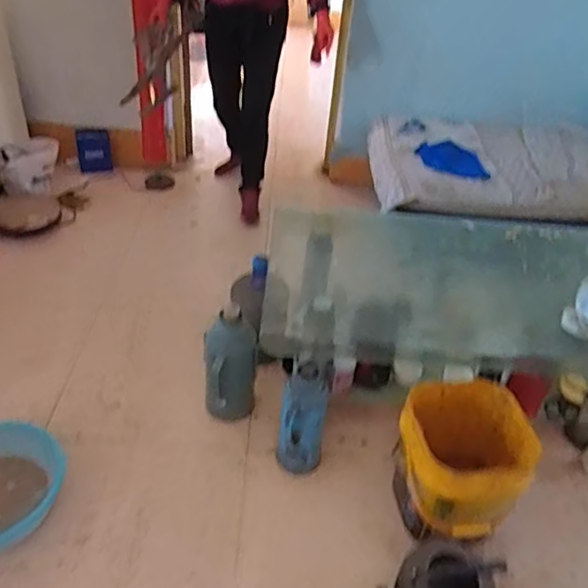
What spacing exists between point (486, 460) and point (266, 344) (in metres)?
0.673

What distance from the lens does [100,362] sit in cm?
200.0

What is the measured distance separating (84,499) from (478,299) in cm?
135.8

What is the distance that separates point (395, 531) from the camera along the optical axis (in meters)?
1.569

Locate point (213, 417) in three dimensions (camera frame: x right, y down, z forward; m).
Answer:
(-0.265, 0.404, 1.869)

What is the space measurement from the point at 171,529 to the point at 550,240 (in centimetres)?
158.2

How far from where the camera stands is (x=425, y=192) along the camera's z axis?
248.0 cm

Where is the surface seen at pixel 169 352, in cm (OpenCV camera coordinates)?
(-46.6, 21.9, 212.9)

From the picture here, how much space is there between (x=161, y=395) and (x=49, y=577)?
665 millimetres

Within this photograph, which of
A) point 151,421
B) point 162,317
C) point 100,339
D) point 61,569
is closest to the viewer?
point 61,569

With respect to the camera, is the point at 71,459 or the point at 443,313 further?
the point at 443,313

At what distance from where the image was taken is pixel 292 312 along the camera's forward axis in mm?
1839

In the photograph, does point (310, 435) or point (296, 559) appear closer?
point (296, 559)

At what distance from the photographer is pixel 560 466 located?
72.15 inches

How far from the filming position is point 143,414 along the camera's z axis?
1865mm

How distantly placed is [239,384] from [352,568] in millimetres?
626

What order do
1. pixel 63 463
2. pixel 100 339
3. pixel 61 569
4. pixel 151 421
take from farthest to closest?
1. pixel 100 339
2. pixel 151 421
3. pixel 63 463
4. pixel 61 569

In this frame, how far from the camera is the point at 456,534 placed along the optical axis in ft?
4.875

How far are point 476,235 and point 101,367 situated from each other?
141.6cm

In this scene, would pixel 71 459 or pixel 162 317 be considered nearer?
pixel 71 459

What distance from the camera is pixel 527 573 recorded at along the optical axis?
4.960 ft

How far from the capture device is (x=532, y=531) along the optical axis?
1655 millimetres

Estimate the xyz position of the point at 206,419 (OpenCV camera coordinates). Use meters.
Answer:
(-0.286, 0.410, 1.860)
